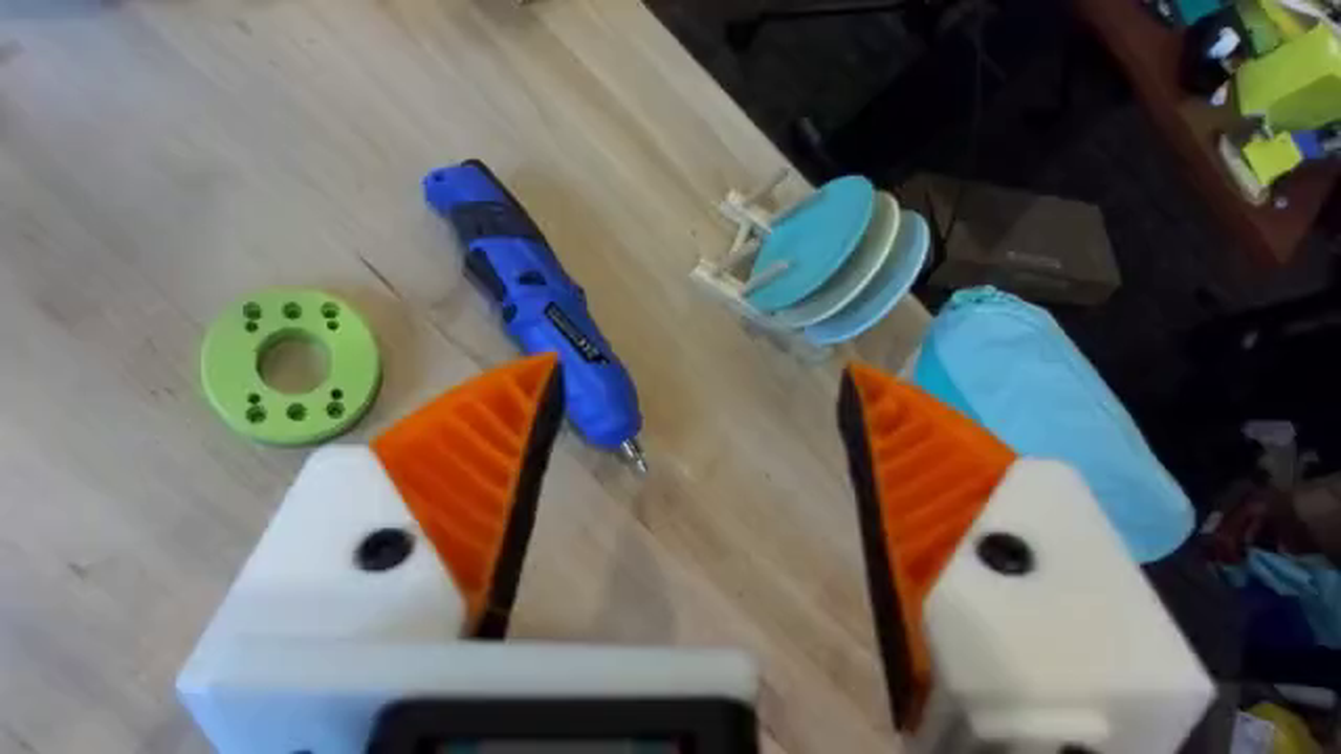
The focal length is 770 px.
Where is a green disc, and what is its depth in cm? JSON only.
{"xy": [281, 315], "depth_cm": 43.2}
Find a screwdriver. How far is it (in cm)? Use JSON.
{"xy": [514, 269], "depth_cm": 47.9}
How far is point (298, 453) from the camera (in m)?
0.435
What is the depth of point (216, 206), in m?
0.452
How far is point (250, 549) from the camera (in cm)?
41.2
